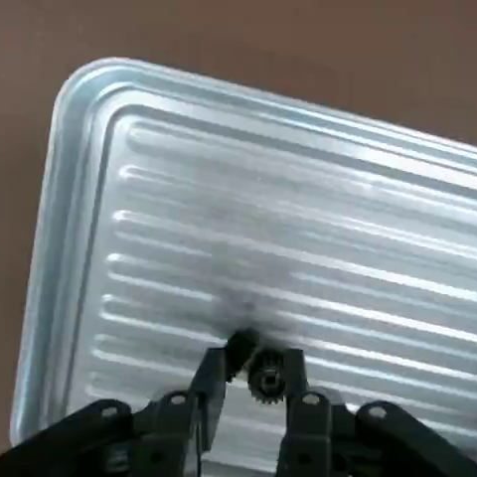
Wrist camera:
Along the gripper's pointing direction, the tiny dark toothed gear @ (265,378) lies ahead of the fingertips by 2 cm.
